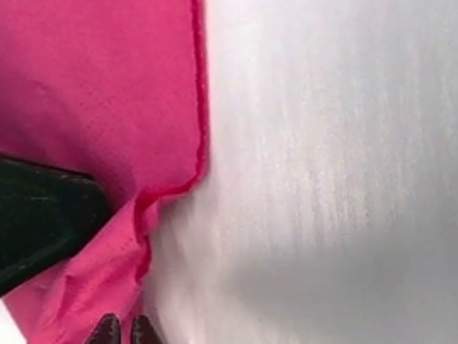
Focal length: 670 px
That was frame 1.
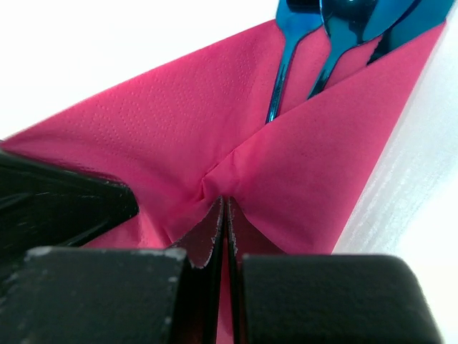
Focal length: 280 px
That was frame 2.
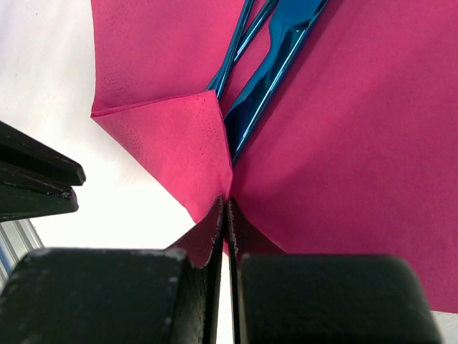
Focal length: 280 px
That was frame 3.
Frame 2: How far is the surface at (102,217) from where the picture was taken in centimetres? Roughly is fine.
10
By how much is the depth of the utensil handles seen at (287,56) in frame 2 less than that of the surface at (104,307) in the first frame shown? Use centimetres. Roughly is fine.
3
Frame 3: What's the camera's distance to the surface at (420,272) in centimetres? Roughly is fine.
11
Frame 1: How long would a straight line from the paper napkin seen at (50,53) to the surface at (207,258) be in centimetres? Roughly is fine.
7
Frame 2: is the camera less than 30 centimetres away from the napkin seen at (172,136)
yep
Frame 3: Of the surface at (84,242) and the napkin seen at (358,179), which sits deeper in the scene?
surface at (84,242)
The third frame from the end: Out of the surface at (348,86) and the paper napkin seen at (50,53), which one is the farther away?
paper napkin seen at (50,53)
